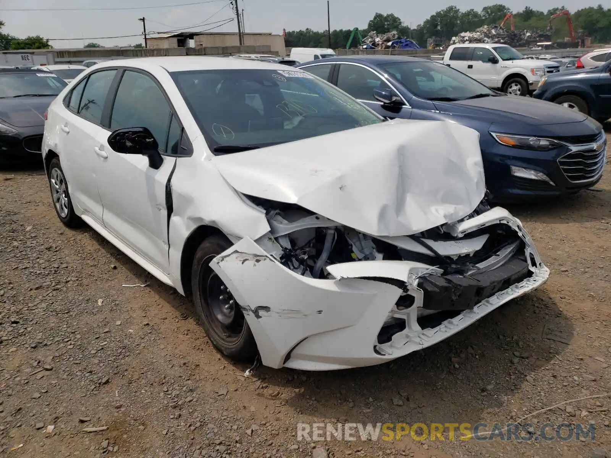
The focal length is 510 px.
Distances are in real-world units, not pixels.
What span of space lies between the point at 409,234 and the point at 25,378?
229 cm

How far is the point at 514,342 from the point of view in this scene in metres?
3.07

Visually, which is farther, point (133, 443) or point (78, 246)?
point (78, 246)

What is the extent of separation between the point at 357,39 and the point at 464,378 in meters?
62.6

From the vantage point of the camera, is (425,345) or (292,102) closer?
(425,345)

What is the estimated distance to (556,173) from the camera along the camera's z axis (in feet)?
16.6

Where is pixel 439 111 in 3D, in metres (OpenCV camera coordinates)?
(1.51, -1.33, 5.70)

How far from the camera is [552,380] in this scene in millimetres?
2721

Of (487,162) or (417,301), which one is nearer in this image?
(417,301)

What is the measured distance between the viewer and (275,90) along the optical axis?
3.64 metres

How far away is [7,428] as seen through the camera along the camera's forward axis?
2.50 m

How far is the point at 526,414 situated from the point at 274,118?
2.28 meters

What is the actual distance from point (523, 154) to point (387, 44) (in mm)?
42801

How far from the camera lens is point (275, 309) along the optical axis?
2416mm

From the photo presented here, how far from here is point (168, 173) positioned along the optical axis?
3.09m

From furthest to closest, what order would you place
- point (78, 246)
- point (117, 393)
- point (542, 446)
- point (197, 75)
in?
point (78, 246)
point (197, 75)
point (117, 393)
point (542, 446)

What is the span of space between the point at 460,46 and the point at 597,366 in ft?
50.7

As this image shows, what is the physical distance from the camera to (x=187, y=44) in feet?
160

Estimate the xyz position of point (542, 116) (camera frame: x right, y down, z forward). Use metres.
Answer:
(2.51, -1.20, 5.36)

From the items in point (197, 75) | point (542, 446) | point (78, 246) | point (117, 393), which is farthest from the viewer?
point (78, 246)

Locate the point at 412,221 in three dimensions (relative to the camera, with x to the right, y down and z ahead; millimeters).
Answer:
(543, -36, 2553)

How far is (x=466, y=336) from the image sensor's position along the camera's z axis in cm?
313

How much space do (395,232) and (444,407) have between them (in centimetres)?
93
